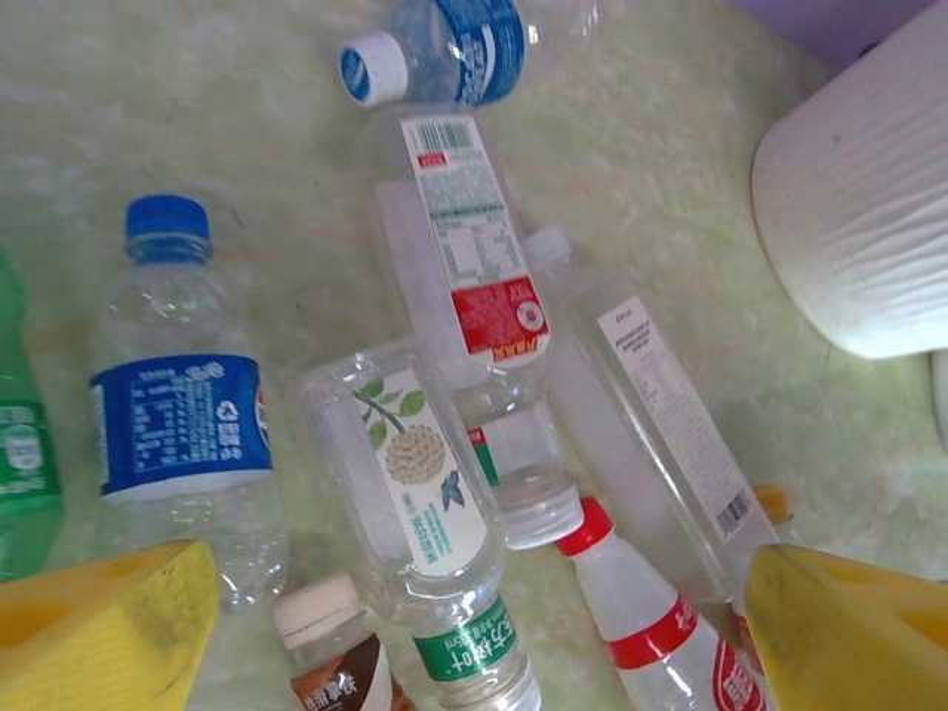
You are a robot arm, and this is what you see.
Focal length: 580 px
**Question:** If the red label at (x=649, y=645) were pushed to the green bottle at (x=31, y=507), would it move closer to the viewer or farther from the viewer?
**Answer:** closer

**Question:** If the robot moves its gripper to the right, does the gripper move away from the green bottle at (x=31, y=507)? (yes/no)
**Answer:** yes

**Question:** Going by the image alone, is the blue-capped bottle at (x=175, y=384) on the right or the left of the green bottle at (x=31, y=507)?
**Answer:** right

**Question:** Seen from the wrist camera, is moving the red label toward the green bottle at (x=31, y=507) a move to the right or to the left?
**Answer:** left

